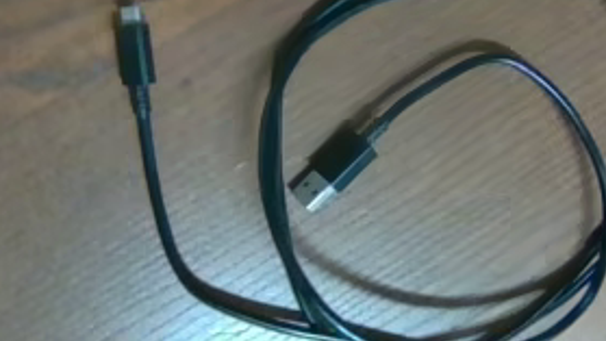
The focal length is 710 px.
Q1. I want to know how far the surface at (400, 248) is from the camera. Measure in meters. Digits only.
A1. 0.279

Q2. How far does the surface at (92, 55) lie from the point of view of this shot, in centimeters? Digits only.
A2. 25.2

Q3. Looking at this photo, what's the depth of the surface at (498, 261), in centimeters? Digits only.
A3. 28.7

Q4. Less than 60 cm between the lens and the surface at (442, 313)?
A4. Yes

